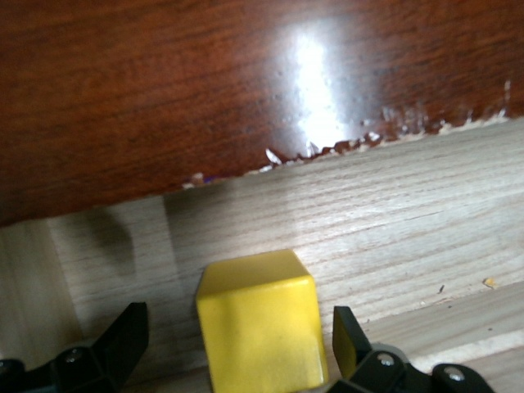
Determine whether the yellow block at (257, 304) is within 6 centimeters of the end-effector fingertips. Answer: Yes.
